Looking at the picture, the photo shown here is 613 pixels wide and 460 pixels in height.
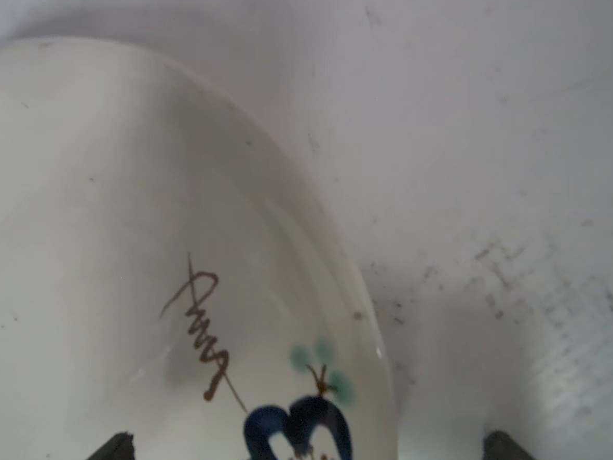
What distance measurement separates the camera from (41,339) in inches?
4.86

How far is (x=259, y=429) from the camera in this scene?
101mm

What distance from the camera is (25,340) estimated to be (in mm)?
124

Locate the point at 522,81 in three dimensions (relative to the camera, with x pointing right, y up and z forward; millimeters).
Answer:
(55, 35, 90)

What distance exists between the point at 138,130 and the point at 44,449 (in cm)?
11.3

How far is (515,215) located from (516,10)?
0.05 metres

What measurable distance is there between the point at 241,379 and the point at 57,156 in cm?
9.1

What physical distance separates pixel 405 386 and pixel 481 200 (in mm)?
53

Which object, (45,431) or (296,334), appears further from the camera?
(45,431)

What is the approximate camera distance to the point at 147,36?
0.378ft

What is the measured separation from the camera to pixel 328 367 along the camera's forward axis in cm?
8.9

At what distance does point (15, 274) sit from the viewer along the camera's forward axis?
123mm

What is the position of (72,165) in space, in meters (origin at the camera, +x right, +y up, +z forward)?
(-0.077, 0.020, 0.117)

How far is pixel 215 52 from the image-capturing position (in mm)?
109

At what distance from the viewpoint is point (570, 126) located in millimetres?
87

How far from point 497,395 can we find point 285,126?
92 millimetres

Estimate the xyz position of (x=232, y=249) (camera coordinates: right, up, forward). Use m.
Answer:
(-0.022, -0.006, 0.106)

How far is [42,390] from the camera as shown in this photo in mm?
124

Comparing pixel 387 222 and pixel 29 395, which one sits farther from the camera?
pixel 29 395

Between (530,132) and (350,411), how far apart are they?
8.0 cm

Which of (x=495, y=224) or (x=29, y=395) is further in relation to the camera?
(x=29, y=395)
